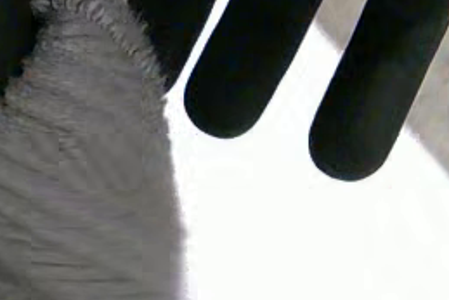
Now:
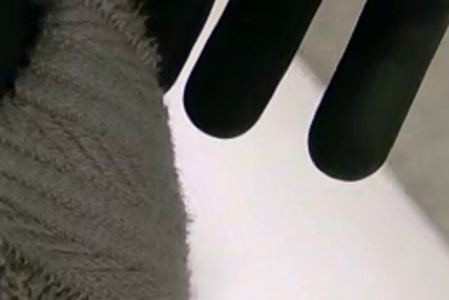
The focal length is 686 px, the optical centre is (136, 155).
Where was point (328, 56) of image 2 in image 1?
hidden
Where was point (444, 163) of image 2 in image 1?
out of view
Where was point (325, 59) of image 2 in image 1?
hidden
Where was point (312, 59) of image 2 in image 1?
hidden
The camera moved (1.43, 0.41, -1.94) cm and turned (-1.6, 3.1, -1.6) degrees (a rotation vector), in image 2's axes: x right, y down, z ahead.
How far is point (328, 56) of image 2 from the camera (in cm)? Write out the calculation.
Same point in image 1: hidden, so can't triangulate
Depth by eye ≈ 61.8 cm
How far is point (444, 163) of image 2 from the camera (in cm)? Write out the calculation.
Same point in image 1: out of view, so can't triangulate
Depth by eye ≈ 58.8 cm
